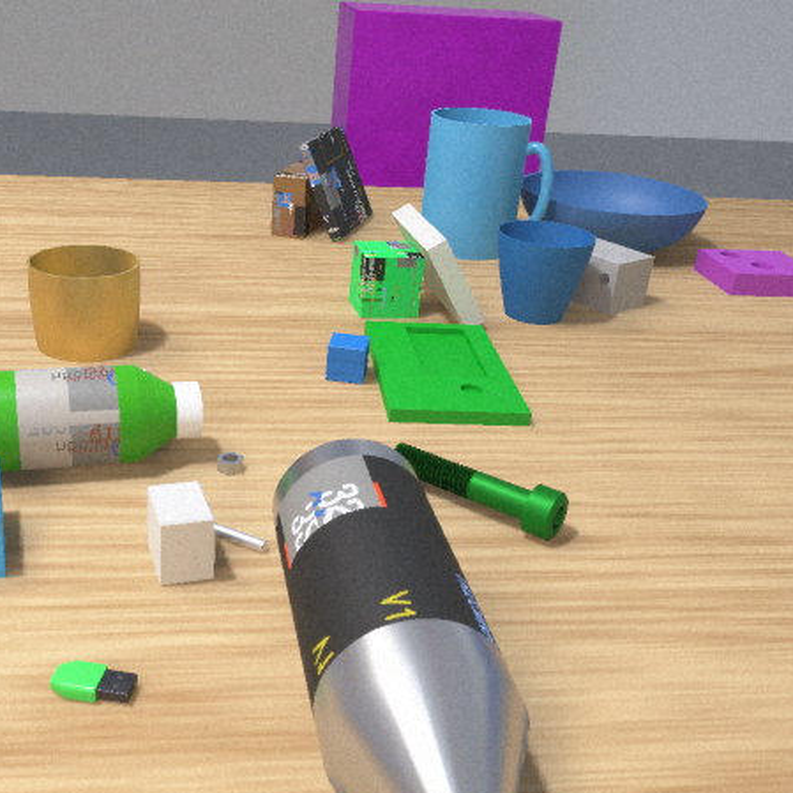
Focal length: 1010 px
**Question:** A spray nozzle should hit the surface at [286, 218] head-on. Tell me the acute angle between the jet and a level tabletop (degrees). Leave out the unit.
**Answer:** 0

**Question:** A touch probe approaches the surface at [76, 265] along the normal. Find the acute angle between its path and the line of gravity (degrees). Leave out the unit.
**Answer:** 89

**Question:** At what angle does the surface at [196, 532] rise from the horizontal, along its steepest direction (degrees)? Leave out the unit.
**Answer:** 90

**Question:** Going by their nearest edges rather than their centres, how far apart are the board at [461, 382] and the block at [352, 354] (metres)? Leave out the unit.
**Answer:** 0.005

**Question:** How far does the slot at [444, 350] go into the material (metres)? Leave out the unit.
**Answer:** 0.005

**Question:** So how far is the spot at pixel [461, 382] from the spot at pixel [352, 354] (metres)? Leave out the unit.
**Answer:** 0.071

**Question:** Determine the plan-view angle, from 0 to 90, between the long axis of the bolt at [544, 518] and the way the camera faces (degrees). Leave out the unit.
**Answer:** 61

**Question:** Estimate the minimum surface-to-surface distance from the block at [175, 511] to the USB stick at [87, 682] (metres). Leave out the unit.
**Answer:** 0.061

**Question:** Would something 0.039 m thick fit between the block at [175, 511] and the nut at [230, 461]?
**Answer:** Yes.

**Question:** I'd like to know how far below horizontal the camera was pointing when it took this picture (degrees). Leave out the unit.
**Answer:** 25

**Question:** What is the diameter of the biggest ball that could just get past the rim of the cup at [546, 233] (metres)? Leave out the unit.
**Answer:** 0.070

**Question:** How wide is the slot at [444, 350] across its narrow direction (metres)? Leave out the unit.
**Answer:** 0.043

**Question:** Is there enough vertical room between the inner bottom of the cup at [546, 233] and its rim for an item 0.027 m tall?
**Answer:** Yes.

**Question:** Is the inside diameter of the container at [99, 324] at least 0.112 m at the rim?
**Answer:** No.

